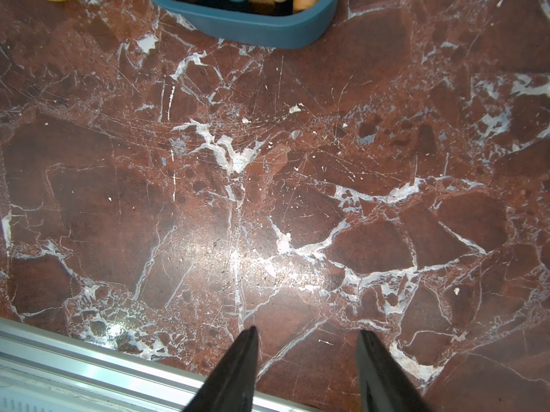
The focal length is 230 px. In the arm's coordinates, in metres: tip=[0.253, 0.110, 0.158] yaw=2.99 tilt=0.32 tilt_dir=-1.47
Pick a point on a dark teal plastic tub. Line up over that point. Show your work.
Dark teal plastic tub: pixel (286, 32)
Going straight down, the gripper lands at: (319, 235)
Gap right in the picture ≈ -0.025 m
Gap up in the picture ≈ 0.156 m
Picture right, in the arm's axes = (cos(yaw), sin(yaw)) = (cos(2.99), sin(2.99)) = (-0.989, 0.151)
Picture up, in the arm's axes = (-sin(yaw), cos(yaw)) = (-0.151, -0.989)
Move = gap right × picture right + gap up × picture up = -0.025 × (-0.989, 0.151) + 0.156 × (-0.151, -0.989) = (0.001, -0.158) m
New position = tip + move = (0.253, 0.110) + (0.001, -0.158) = (0.254, -0.048) m
Distance to move = √(0.001² + (-0.158)²) = 0.158 m
Lined up already (within 0.02 m)? 0.158 ≥ 0.02, so no
